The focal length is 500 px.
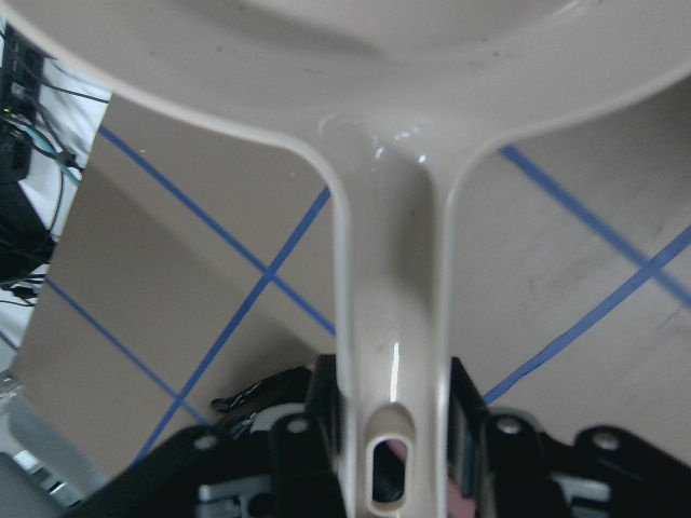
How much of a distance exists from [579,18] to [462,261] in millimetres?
284

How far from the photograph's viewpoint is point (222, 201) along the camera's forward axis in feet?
1.600

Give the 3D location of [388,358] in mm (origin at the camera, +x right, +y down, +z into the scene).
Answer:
(11, 29, 144)

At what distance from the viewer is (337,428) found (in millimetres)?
126

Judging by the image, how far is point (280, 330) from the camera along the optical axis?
513mm

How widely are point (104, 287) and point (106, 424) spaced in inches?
8.24

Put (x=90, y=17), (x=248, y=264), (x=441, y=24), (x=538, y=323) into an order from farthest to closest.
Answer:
(x=248, y=264), (x=538, y=323), (x=441, y=24), (x=90, y=17)

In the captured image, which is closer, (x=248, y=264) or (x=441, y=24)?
(x=441, y=24)

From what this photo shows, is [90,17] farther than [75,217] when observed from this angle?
No

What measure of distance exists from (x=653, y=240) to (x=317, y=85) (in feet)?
1.057

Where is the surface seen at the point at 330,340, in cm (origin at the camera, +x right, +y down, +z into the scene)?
(-1.9, 8.2, 49.4)

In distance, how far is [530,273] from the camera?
0.408 meters

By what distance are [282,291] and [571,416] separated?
0.286 meters

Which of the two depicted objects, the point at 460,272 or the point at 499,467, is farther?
the point at 460,272

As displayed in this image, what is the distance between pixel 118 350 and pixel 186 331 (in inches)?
4.58

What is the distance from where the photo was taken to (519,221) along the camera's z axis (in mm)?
398

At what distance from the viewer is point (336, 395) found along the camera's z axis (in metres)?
0.130

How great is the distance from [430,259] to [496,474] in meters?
0.066

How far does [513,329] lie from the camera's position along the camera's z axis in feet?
1.400

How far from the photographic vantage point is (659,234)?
14.45 inches

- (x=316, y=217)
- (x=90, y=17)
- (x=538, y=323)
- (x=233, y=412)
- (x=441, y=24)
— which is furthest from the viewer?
(x=233, y=412)

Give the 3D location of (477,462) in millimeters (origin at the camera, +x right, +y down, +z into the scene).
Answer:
(27, 44, 106)

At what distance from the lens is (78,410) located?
679 millimetres
